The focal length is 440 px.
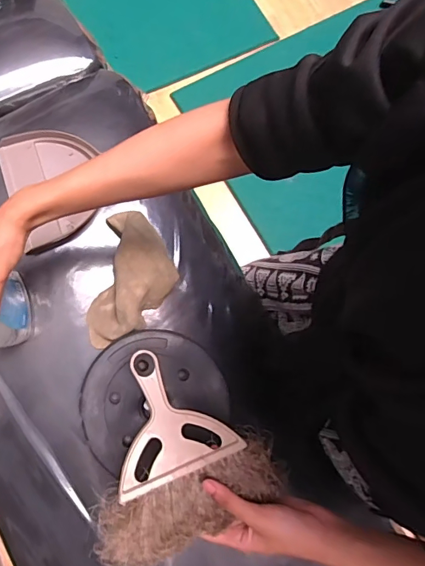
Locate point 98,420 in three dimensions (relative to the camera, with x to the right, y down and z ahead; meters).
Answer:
(-0.133, 0.154, 0.493)

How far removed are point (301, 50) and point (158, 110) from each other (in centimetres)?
51.4

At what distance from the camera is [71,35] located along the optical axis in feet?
2.269

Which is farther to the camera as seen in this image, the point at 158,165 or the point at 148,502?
the point at 148,502

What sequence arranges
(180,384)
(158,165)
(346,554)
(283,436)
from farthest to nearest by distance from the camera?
(283,436) > (180,384) > (346,554) > (158,165)

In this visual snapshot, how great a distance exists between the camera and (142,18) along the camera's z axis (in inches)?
56.63

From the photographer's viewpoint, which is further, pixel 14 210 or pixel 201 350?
pixel 201 350

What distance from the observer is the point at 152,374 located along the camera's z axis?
44.2cm

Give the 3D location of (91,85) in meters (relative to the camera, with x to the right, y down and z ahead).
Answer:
(-0.190, -0.312, 0.635)

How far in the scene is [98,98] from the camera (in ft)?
2.019

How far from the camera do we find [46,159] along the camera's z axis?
557mm

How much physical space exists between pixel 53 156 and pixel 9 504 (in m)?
0.458

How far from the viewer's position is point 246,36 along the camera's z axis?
153.2 centimetres

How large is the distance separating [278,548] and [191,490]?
82 millimetres

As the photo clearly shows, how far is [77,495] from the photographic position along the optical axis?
1.681 feet

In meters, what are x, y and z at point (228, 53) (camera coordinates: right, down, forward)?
(0.049, -0.823, 1.532)

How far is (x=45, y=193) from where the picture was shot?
14.45 inches

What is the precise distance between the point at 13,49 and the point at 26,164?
0.250 m

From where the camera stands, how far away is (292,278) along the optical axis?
62.7 centimetres

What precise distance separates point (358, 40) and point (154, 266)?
1.077 feet

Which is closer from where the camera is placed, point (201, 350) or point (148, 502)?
point (148, 502)

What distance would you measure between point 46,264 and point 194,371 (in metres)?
0.248

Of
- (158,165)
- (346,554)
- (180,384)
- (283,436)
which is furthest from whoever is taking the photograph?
(283,436)
